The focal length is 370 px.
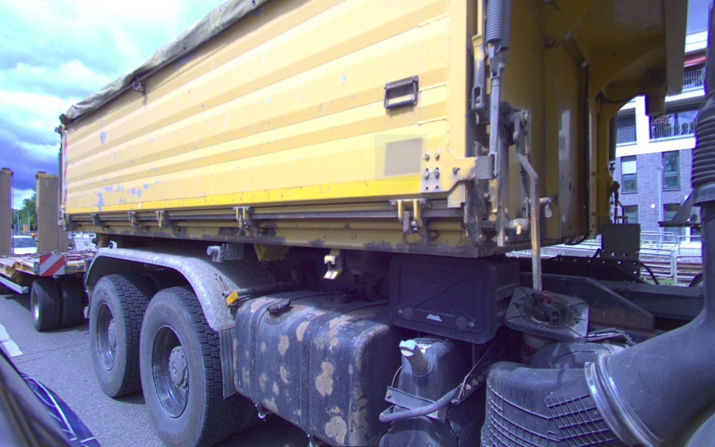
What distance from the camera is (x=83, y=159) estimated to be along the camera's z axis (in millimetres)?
3539

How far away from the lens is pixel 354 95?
138cm

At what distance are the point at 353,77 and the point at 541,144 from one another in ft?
2.25

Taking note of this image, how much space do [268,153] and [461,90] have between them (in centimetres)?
110

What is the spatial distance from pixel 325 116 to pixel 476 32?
2.18 ft

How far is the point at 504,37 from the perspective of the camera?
3.35ft

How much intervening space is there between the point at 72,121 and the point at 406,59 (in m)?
4.18

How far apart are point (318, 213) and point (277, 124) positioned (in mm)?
676

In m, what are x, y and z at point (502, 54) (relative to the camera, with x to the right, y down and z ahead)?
(0.41, -0.45, 1.02)

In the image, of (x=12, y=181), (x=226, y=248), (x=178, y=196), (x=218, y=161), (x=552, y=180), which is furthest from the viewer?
(x=12, y=181)

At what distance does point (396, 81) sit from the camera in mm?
1193

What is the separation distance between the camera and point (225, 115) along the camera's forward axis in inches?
64.5

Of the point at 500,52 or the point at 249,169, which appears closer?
the point at 500,52

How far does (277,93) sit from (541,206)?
3.51 feet

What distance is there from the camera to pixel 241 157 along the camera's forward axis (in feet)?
6.71

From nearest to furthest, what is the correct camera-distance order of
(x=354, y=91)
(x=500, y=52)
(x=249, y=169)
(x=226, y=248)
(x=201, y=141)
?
(x=500, y=52) < (x=354, y=91) < (x=201, y=141) < (x=249, y=169) < (x=226, y=248)

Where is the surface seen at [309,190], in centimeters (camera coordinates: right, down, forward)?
(-21, -15, 185)

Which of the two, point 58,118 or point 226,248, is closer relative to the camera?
point 226,248

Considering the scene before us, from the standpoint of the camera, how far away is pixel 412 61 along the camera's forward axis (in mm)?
1096

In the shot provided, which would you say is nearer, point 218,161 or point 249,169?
point 218,161

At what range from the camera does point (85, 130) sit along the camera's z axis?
352cm

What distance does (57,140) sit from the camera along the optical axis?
4.15 meters

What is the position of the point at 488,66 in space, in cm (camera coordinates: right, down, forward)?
(39, -43, 106)
